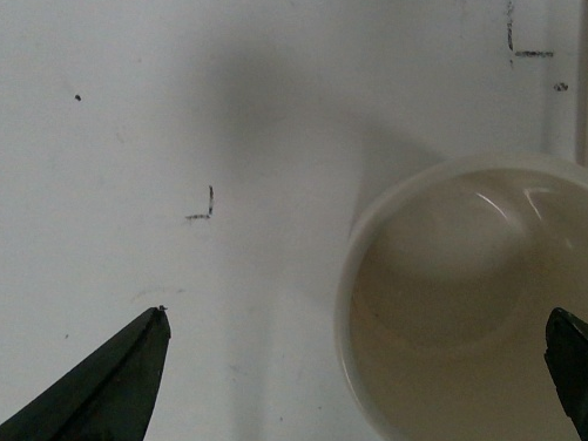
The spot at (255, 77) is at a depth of 21cm.
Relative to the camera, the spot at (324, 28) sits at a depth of 21cm.
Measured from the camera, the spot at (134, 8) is 21cm away.
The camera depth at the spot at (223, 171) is 21cm.
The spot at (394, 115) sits 21cm from the camera.
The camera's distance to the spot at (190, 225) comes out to 21cm.
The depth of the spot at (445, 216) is 20cm.
